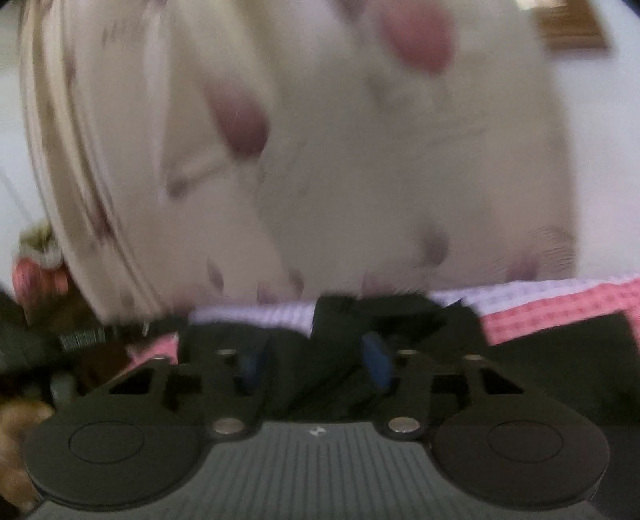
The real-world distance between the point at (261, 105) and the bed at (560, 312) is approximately 0.473 meters.
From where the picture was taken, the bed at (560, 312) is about 0.286 meters away.
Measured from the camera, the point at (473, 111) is 0.258 meters away.
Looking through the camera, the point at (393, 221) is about 0.416 meters away.
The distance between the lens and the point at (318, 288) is 0.542 meters.
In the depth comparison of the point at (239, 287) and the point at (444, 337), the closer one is the point at (444, 337).
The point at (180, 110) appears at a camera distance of 0.459 meters.
